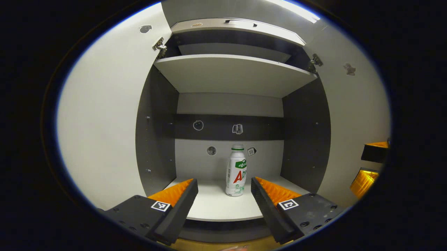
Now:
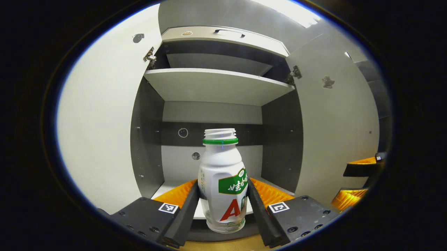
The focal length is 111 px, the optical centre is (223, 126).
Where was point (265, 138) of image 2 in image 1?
[287, 132]
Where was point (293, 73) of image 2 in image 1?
[313, 61]
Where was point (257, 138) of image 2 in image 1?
[278, 132]
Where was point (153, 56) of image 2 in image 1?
[163, 46]
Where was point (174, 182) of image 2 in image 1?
[184, 178]
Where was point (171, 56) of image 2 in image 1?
[183, 47]
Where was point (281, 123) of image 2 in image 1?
[304, 116]
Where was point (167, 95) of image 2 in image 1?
[181, 86]
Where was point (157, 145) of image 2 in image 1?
[170, 138]
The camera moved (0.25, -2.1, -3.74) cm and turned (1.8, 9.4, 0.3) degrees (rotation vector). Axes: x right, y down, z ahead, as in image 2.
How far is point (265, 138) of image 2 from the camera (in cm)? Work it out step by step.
Same point in image 1: (287, 132)
Lens distortion: too large to triangulate
Depth: about 52.8 cm
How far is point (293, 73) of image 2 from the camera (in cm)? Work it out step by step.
Same point in image 1: (313, 61)
Lens distortion: too large to triangulate
Depth: about 29.7 cm
